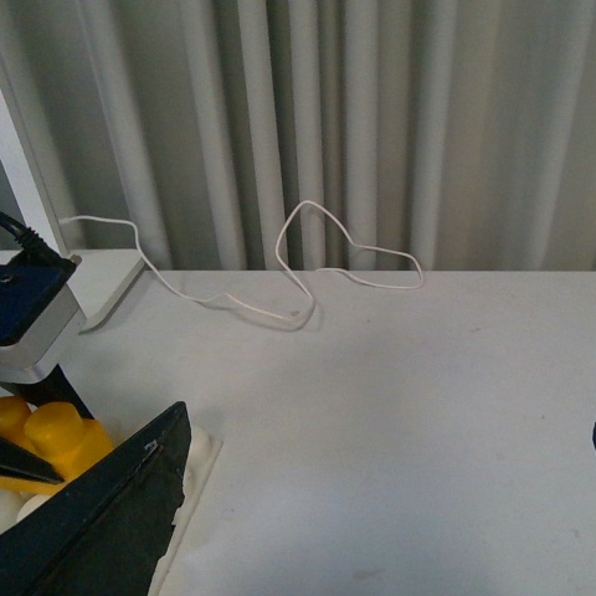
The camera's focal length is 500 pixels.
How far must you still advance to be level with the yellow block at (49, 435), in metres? 0.113 metres
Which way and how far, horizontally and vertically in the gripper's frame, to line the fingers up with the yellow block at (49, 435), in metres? left by 0.163 metres / down by 0.120 metres
